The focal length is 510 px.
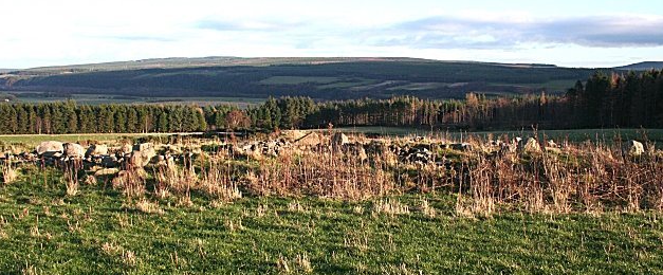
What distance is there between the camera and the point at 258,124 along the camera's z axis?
2869 inches

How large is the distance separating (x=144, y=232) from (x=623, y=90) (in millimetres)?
52790

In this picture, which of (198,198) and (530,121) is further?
(530,121)

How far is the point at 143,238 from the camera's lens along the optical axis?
7245mm

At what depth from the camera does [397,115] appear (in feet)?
242

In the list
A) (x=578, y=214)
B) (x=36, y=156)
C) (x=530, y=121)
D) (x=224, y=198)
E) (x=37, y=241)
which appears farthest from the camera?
(x=530, y=121)

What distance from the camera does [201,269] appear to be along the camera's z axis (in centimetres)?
584

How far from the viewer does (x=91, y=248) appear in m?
6.68

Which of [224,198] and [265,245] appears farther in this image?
[224,198]

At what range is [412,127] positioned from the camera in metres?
65.6

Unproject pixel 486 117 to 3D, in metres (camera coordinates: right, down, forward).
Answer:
(20.19, -2.54, 66.15)

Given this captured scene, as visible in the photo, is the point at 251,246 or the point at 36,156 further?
the point at 36,156

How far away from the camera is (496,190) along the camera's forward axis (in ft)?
36.7

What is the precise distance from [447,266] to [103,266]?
3982 mm

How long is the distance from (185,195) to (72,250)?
396cm

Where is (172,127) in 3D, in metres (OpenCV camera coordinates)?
(-21.18, -1.34, 68.24)

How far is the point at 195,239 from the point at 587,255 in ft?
16.8

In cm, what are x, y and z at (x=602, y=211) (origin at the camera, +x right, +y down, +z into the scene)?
(488, 132, 916)

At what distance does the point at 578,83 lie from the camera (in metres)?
56.4

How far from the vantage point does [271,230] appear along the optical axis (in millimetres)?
7740

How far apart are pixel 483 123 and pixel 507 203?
2222 inches

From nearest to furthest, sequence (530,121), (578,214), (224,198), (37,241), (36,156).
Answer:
1. (37,241)
2. (578,214)
3. (224,198)
4. (36,156)
5. (530,121)

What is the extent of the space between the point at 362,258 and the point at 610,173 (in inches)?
320
